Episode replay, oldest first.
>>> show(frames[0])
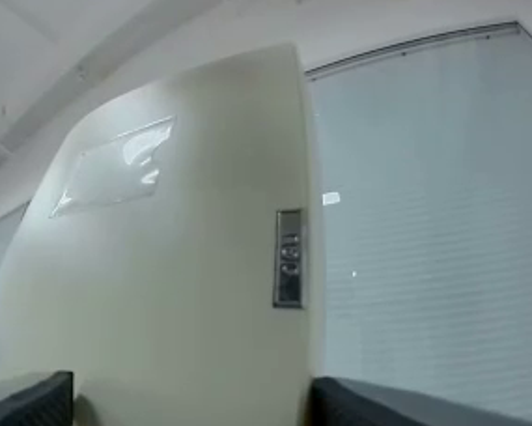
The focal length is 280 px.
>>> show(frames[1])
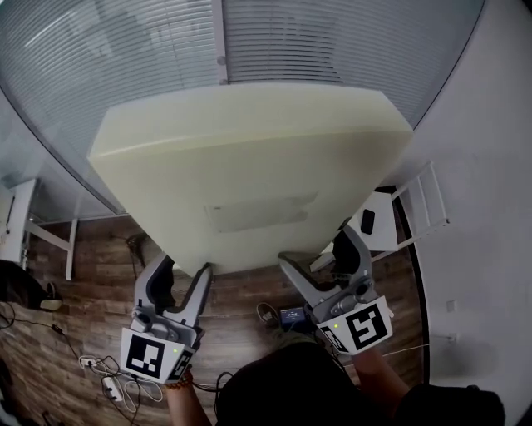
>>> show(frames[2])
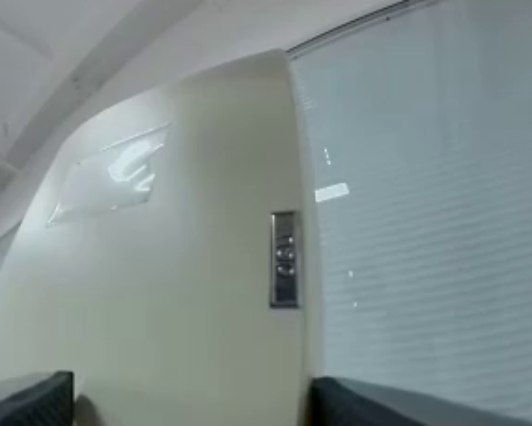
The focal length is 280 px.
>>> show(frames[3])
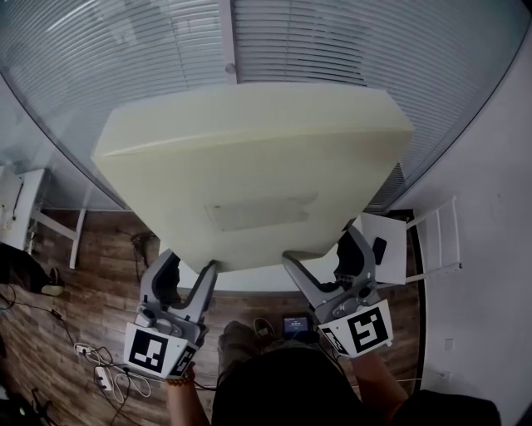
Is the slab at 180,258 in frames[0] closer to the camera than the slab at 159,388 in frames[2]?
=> No.
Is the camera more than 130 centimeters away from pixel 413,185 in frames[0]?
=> No.
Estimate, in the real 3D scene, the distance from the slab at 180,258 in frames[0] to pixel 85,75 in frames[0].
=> Around 262.8 centimeters.
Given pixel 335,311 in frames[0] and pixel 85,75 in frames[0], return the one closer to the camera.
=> Pixel 335,311 in frames[0].
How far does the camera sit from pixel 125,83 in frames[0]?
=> Around 184.1 centimeters.
